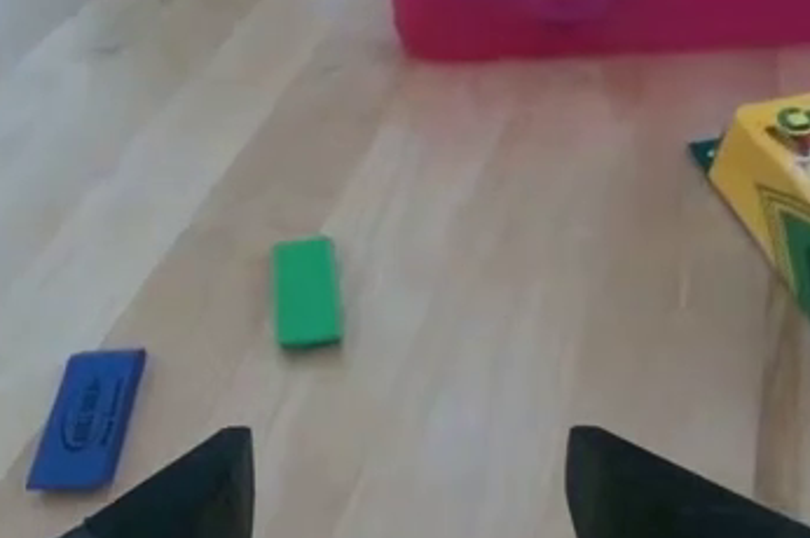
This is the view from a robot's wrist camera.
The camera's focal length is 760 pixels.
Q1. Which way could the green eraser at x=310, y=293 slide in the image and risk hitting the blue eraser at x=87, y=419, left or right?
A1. left

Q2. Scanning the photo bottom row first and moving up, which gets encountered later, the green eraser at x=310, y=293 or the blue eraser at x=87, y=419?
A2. the green eraser

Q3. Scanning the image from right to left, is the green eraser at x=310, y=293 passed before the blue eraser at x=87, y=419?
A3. yes

